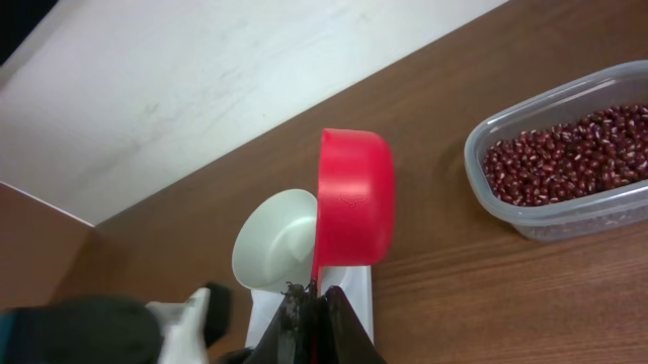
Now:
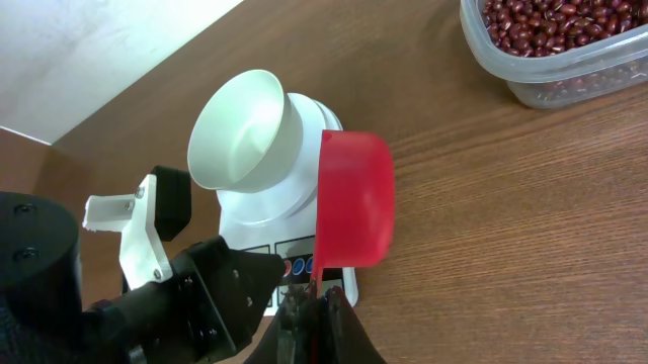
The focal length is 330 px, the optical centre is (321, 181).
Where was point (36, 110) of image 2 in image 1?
[91, 197]
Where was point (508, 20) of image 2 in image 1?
[503, 171]
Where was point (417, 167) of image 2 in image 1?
[433, 282]
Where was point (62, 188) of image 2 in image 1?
[96, 270]
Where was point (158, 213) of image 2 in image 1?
moved
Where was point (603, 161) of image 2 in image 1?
[595, 292]
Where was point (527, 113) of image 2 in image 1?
[526, 243]
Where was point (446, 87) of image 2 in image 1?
[456, 213]
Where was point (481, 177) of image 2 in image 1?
[490, 297]
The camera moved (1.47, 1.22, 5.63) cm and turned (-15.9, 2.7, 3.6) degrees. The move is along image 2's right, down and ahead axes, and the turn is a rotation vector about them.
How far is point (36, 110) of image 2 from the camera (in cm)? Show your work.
Match in image 1: (91, 197)
Lens distortion: small
Corrected for the turn = (91, 197) rotated by (15.9, -2.7, -3.6) degrees = (61, 119)
Shift in x = 61 − 36 = 25 px
Pixels from centre = 61 − 321 = -260 px
Depth = (focal length × move right − pixels from centre × move ahead) ÷ shift = (330 × 1.47 − (-260) × 5.63) ÷ 25 = (485.1 − (-1463.8)) ÷ 25 = 1948.9 ÷ 25 = 78.0 cm
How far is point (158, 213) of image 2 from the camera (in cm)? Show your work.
Match in image 1: it moved, so can't triangulate
Depth ≈ 20.8 cm
